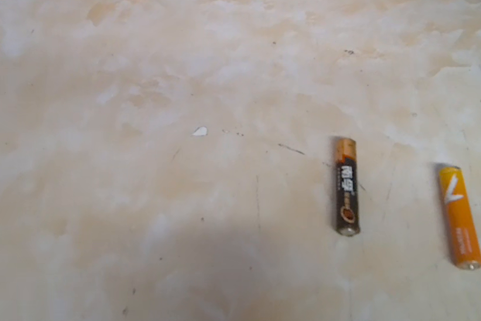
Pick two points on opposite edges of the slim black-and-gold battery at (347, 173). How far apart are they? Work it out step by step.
True size ~ 4.4 cm
Edges: (347, 138), (347, 235)
Apparent size = 235 - 138 = 97 px
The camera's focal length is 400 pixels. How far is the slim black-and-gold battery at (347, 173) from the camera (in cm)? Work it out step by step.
Depth = focal length * true size / apparent size = 400 * 4.4 / 97 = 18.1 cm
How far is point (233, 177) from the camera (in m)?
0.193
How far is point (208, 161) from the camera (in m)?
0.198
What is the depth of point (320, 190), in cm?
19.0
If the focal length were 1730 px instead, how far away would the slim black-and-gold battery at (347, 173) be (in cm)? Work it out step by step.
Depth = focal length * true size / apparent size = 1730 * 4.4 / 97 = 78.5 cm
